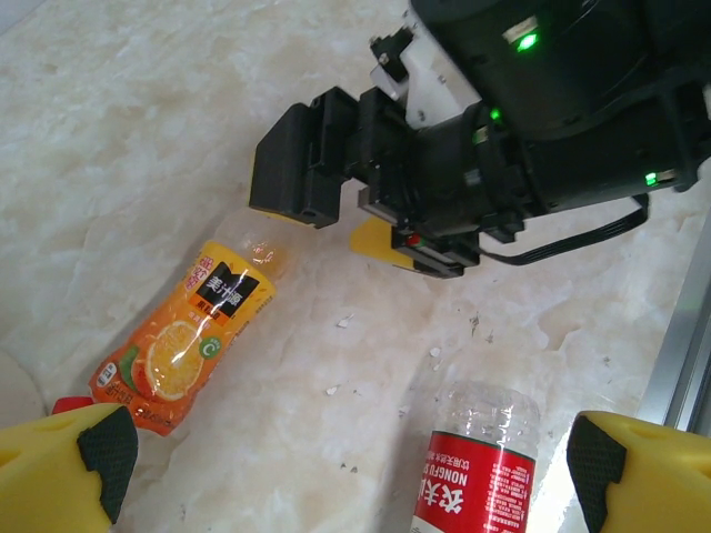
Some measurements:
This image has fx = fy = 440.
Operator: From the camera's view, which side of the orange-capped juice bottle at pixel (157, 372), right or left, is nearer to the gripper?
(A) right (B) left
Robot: A
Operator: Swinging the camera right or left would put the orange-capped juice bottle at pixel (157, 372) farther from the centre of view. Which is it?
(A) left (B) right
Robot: B
